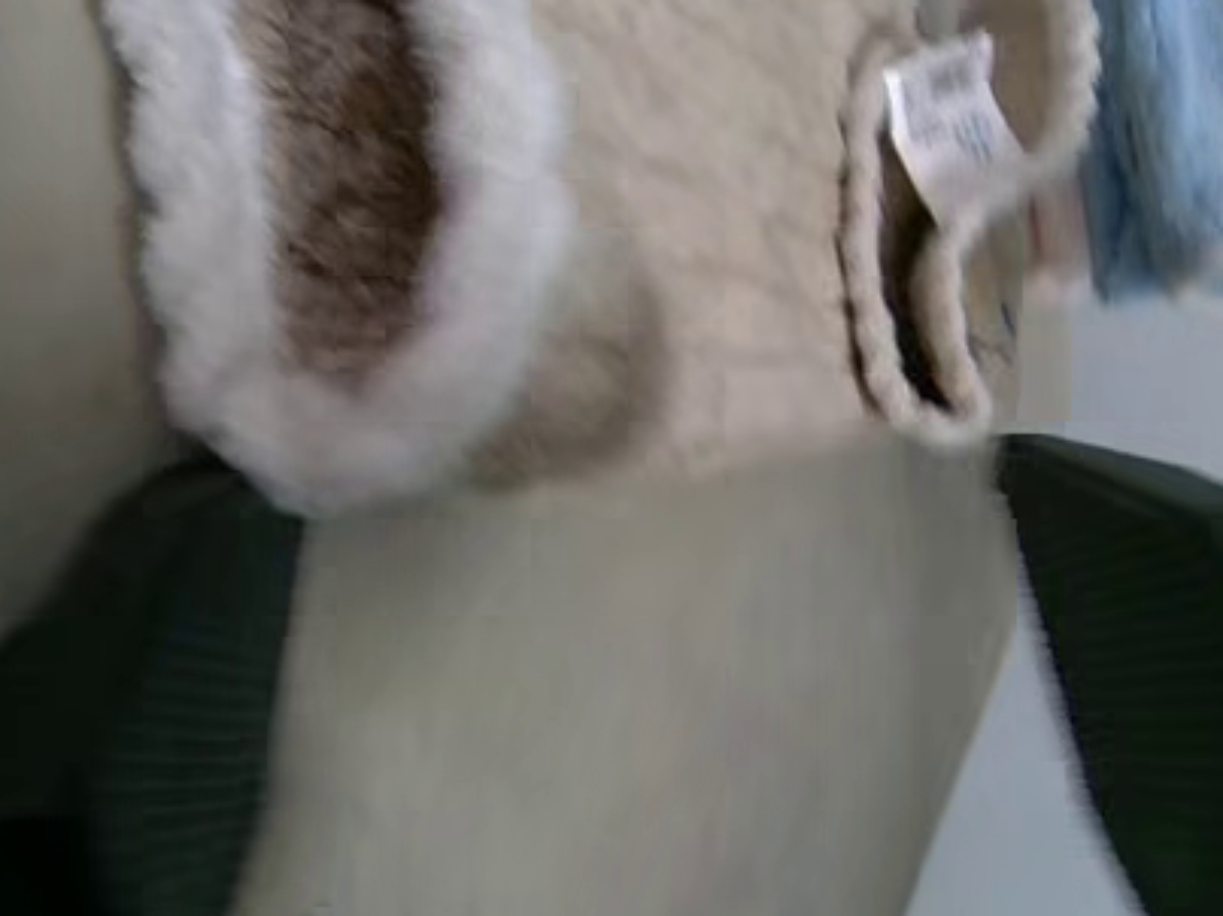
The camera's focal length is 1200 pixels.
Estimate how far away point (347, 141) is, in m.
0.096
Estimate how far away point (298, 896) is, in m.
0.113
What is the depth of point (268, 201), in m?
0.093
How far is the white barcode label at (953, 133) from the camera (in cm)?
26.1
